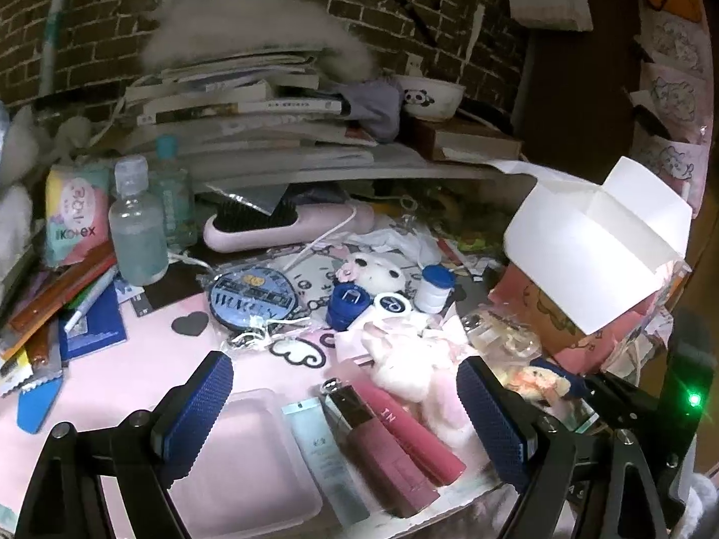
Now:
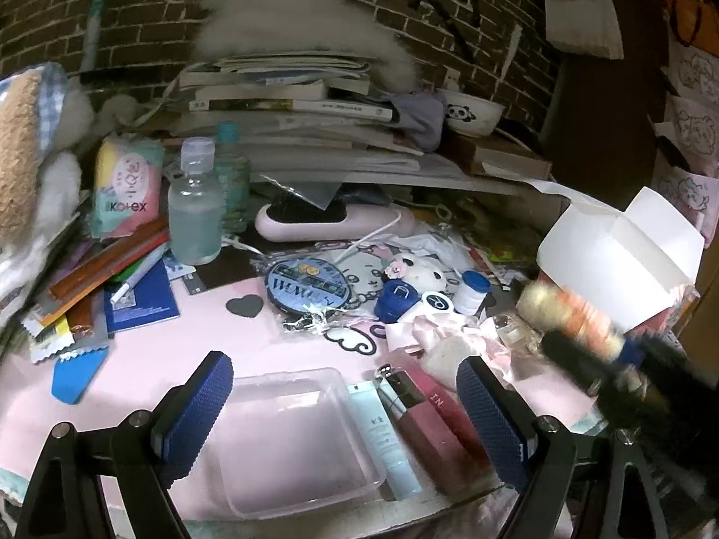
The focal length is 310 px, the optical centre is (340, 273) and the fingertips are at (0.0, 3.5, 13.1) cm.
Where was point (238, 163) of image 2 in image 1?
[180, 176]
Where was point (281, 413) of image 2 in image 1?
[218, 438]
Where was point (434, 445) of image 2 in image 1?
[383, 466]
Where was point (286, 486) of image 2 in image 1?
[227, 513]
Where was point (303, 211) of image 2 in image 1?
[250, 217]
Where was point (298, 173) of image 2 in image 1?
[244, 179]
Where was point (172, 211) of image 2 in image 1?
[114, 234]
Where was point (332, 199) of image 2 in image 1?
[278, 203]
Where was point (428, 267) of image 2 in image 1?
[383, 265]
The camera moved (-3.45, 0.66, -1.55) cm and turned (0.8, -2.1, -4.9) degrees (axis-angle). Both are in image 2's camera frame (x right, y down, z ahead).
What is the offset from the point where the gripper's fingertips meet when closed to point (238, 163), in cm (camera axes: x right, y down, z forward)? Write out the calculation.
Match in image 1: (180, 176)
Lens distortion: too large to triangulate
Depth by eye ≈ 28.0 cm
Right of the camera ≈ -10.1 cm
Down from the camera ≈ -10.8 cm
From the fingertips = (right, down, depth) − fingertips = (-10.1, -10.8, 28.0) − (0.0, 3.5, 13.1) = (-10.1, -14.3, 14.9) cm
Between the fingers? no
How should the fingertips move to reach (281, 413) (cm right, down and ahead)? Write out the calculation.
Match in image 1: (218, 438)
Lens distortion: too large to triangulate
Depth by eye ≈ 16.5 cm
Right of the camera ≈ -3.5 cm
Down from the camera ≈ 8.2 cm
From the fingertips = (right, down, depth) − fingertips = (-3.5, 8.2, 16.5) − (0.0, 3.5, 13.1) = (-3.5, 4.7, 3.4) cm
Between the fingers? no
